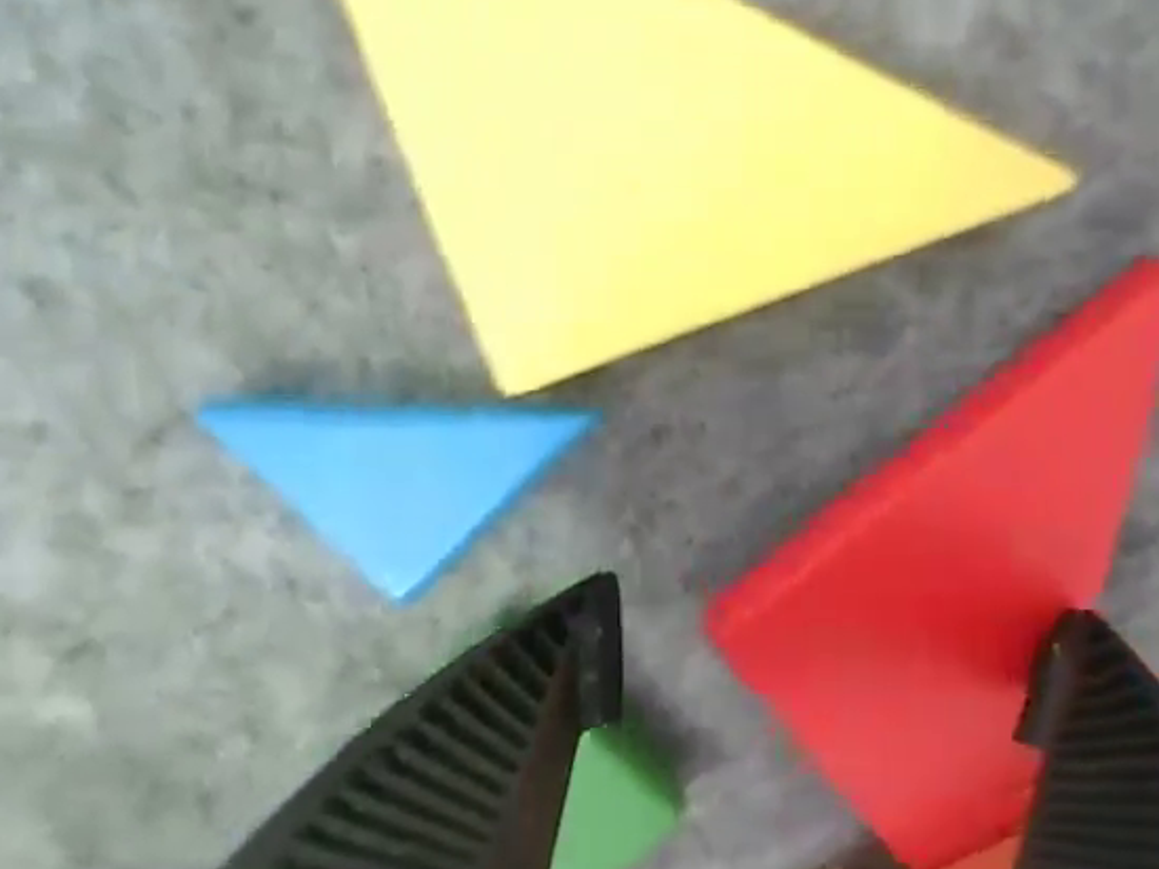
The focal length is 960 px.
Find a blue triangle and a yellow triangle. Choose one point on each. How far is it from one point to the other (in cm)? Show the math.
Blue triangle: pixel (390, 469), depth ≈ 11.3 cm
Yellow triangle: pixel (656, 142), depth ≈ 10.6 cm
Difference in the image plane ≈ 4.8 cm
Depth difference = 11.3 − 10.6 = 0.7 cm
Straight-line distance = √(difference in the image plane² + depth difference²) = √(4.8² + 0.7²) = 4.9 cm
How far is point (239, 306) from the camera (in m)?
0.116
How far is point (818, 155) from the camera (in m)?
0.106
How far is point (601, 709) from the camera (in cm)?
11.1
